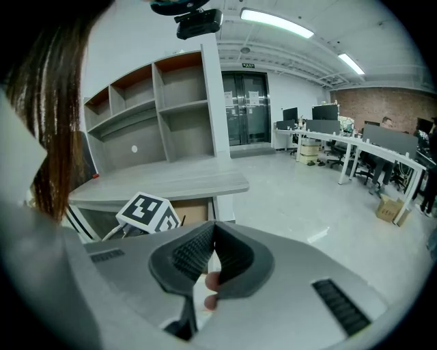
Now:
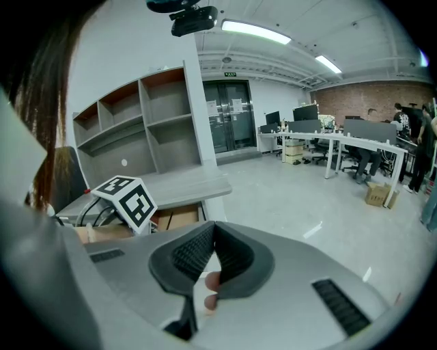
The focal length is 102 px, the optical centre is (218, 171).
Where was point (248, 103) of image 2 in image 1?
[265, 97]
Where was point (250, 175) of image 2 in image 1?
[261, 171]
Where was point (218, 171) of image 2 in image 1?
[231, 165]
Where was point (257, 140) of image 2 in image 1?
[272, 136]
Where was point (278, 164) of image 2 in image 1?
[291, 163]
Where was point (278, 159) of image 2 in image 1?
[292, 158]
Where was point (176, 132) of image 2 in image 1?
[190, 120]
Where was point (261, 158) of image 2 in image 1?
[274, 155]
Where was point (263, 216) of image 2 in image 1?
[272, 215]
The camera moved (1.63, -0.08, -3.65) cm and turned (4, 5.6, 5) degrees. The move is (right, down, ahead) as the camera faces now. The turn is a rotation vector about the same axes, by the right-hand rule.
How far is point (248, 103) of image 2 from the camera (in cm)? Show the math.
Match in image 1: (265, 97)
Lens distortion: too large to triangulate
Estimated depth ≈ 293.0 cm
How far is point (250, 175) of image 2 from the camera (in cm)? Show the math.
Match in image 1: (261, 171)
Lens distortion: small
With the camera's turn undone = (261, 171) rotated by (-4, -5.6, -5) degrees = (250, 175)
Parallax in x = 250 − 250 = 0 px, too small to triangulate
Estimated depth ≈ 202.8 cm
